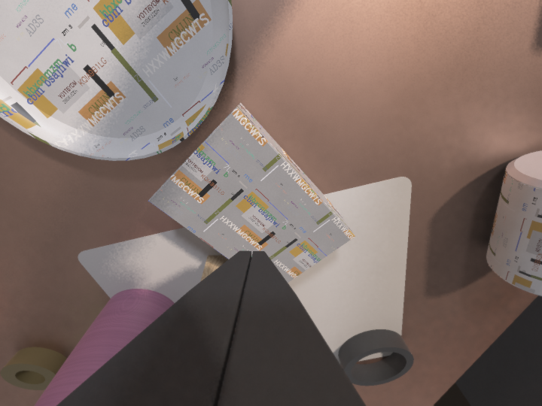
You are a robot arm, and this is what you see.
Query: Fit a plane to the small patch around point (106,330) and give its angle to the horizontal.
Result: 89 deg
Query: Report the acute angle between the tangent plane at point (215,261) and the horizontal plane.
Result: 90 deg
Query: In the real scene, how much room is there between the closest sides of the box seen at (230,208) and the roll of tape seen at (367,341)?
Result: 7 inches
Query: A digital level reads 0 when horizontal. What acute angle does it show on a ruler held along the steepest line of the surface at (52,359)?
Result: 90 deg
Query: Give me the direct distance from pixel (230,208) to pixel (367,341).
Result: 11 inches
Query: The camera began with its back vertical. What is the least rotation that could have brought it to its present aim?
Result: 62 deg
